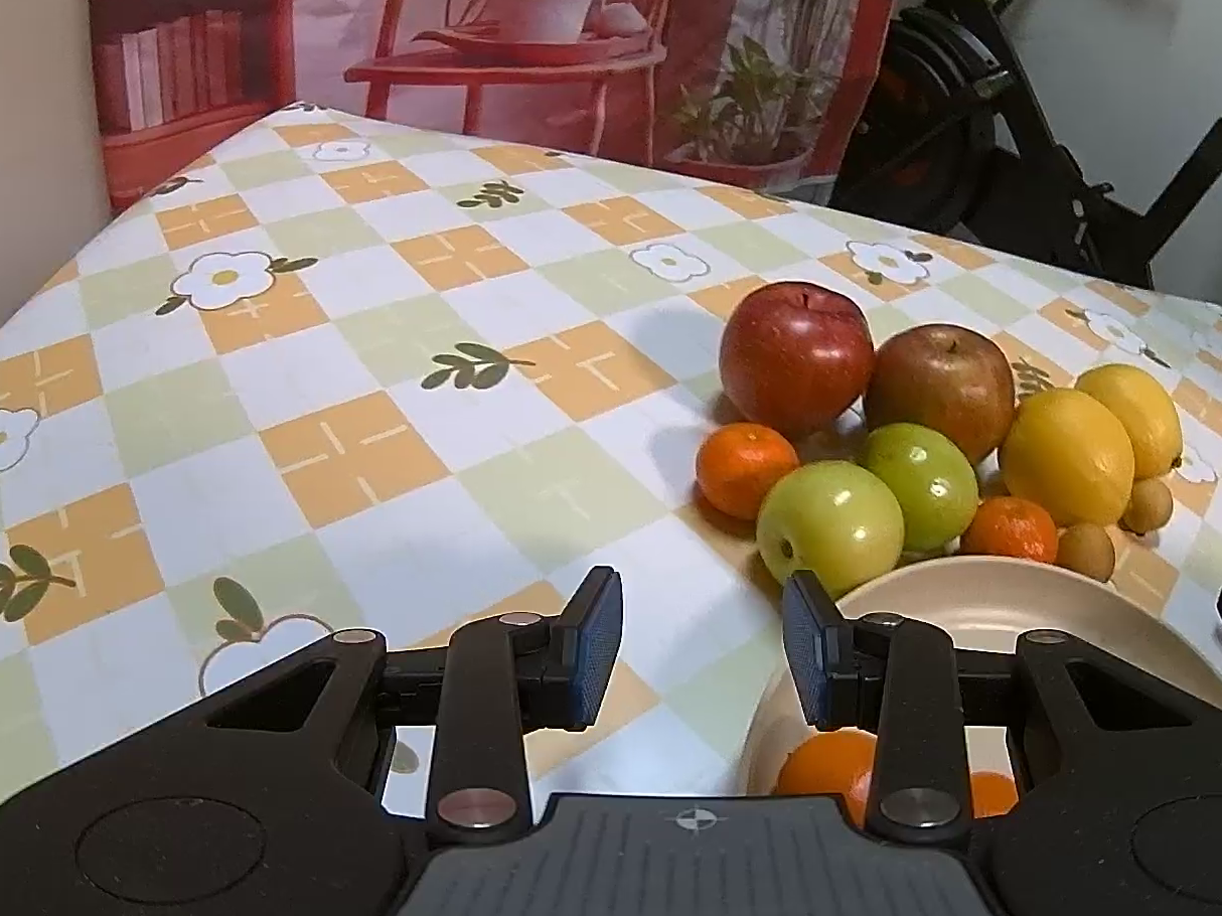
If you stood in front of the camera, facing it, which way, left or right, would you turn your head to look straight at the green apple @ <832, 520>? left
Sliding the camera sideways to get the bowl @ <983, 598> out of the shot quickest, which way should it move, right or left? left
